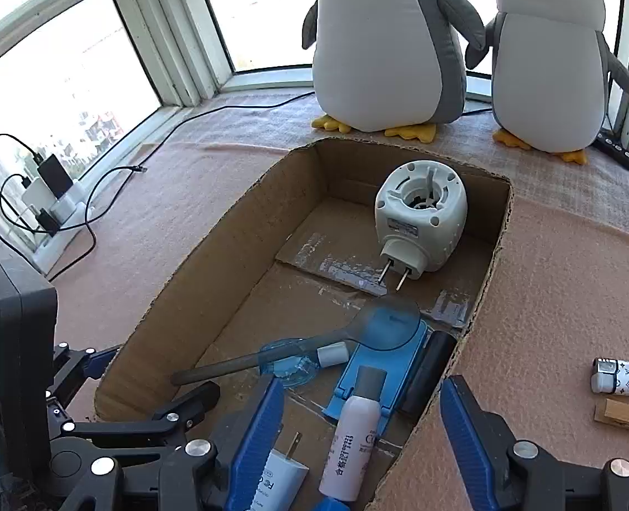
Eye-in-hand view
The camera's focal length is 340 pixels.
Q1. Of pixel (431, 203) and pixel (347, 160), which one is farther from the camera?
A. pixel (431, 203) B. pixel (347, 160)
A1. B.

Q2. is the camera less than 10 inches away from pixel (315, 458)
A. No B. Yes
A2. B.

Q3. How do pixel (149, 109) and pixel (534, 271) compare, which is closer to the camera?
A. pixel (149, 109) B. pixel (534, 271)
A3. B.

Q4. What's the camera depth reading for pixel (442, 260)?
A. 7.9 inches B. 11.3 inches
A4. A.

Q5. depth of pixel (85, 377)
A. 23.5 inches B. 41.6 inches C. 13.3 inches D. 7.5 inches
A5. D.

